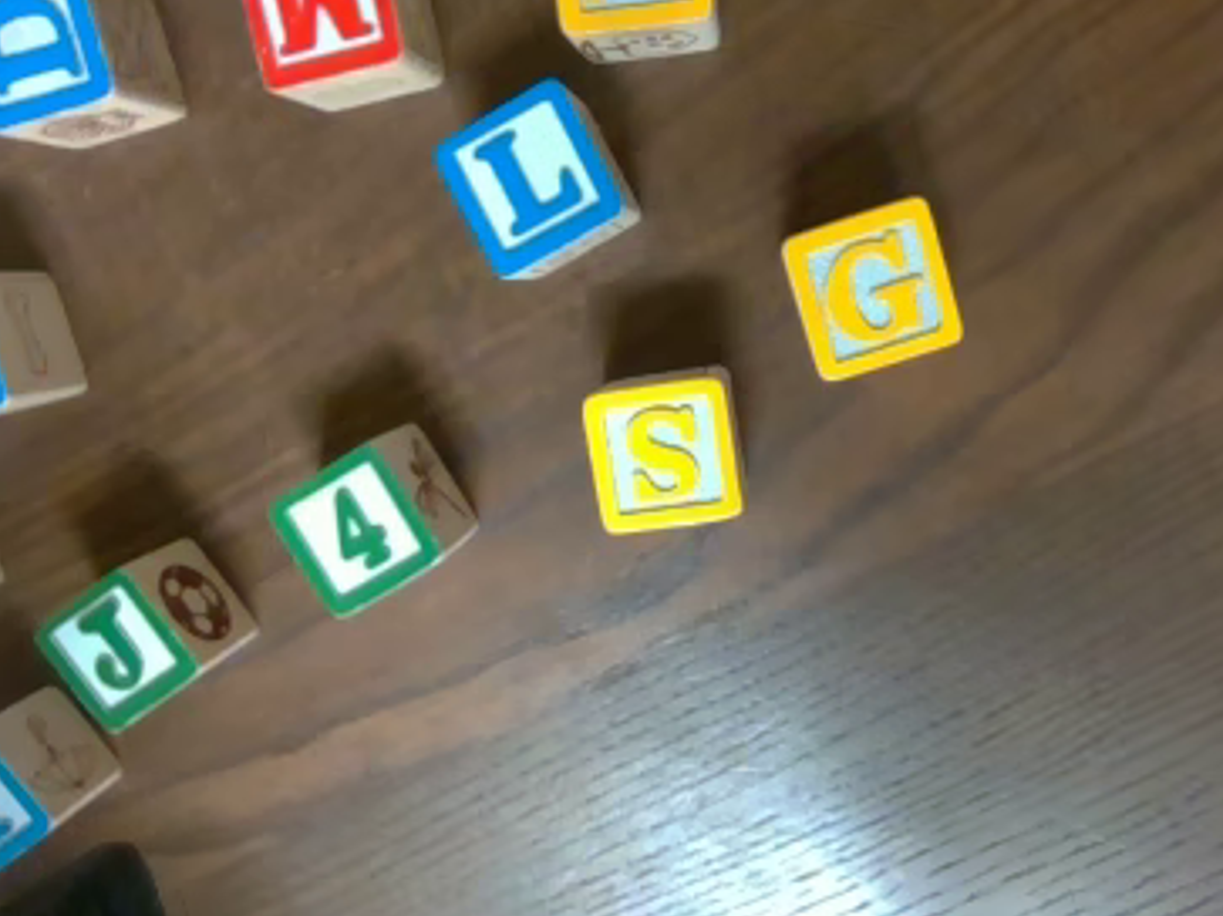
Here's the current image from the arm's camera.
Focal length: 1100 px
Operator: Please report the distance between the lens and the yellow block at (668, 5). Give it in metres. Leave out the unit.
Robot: 0.211
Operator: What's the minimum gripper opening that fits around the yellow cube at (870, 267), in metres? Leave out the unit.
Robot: 0.030
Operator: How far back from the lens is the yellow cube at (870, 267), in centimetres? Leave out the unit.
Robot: 21.8
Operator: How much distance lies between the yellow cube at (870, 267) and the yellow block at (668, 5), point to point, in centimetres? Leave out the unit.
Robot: 6.4
